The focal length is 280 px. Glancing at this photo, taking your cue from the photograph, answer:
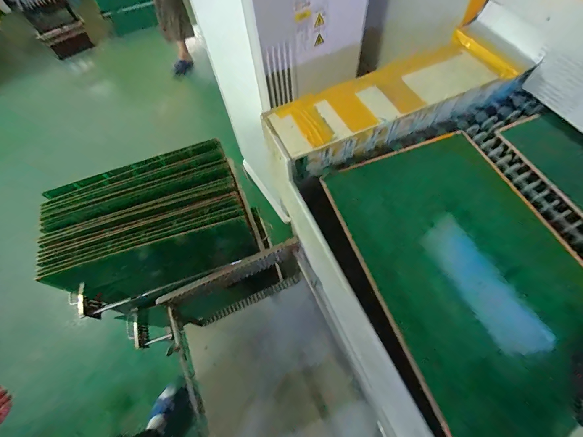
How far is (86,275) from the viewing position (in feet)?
3.045

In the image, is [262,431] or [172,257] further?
[172,257]

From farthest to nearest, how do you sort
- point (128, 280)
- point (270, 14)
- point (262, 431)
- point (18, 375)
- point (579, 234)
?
1. point (18, 375)
2. point (128, 280)
3. point (262, 431)
4. point (270, 14)
5. point (579, 234)

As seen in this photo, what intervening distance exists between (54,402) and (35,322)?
18.57 inches

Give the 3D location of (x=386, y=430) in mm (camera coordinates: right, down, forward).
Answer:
(218, 488, 640)

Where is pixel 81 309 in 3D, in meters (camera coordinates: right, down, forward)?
(-0.657, 0.285, 0.870)

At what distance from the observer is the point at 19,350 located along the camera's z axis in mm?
1519

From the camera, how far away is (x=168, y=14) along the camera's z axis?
2053 millimetres

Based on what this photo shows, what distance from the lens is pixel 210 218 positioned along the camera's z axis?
76.6cm

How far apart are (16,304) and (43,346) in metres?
0.357

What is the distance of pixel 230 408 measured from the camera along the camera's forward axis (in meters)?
0.847

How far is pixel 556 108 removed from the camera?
597 millimetres

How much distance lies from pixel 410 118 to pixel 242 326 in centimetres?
80.2

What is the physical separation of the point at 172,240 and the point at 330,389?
753 mm

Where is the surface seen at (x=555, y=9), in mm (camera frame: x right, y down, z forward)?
(514, -408, 544)

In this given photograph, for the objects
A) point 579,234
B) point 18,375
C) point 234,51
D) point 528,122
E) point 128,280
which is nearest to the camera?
point 579,234

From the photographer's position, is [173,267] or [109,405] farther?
[109,405]

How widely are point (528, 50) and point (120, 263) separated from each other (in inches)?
50.71

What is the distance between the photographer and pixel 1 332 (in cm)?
158.0

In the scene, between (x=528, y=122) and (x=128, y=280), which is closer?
(x=528, y=122)

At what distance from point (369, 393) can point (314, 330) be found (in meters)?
0.262

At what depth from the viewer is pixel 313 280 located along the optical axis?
2.583 feet

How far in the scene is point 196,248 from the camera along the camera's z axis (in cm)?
111.3
